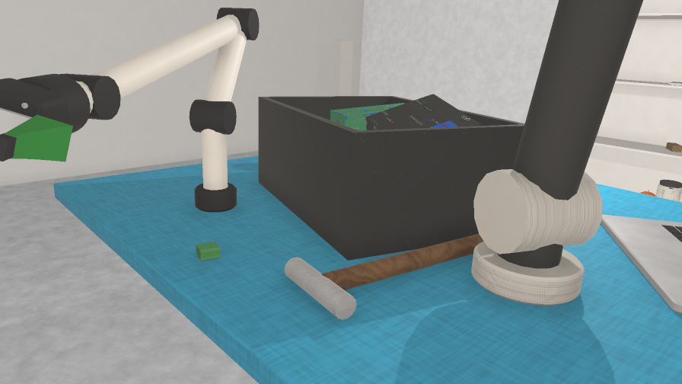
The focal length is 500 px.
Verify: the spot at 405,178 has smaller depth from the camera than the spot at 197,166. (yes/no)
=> Yes.
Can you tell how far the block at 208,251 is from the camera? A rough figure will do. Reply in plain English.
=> 0.64 m or so.
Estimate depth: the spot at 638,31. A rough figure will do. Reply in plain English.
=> Depth: 2.14 m.
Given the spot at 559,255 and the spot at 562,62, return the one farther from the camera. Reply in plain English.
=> Probably the spot at 559,255.
